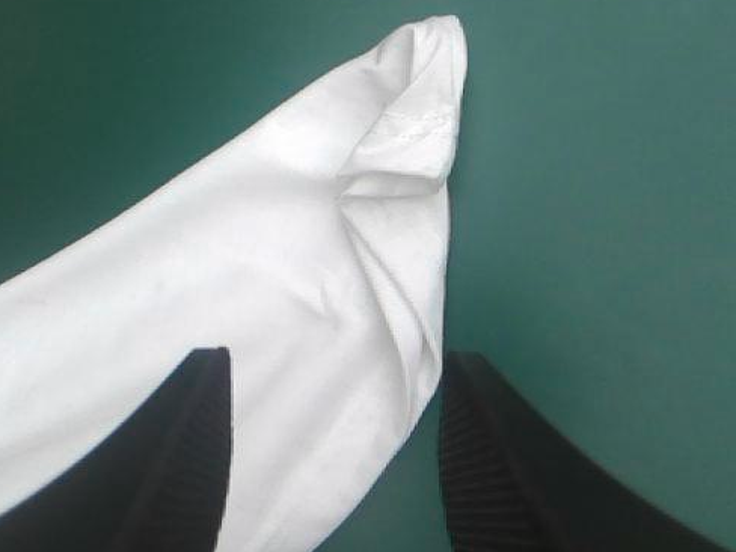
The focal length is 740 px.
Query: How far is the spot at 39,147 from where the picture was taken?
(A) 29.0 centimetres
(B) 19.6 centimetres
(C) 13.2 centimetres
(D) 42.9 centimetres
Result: A
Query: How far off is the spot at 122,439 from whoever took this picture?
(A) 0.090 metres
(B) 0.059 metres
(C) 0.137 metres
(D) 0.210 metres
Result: A
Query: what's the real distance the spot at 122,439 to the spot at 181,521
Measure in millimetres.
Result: 12 millimetres.
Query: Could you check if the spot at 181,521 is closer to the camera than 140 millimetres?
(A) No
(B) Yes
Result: B
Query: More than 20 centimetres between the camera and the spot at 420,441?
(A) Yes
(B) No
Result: A
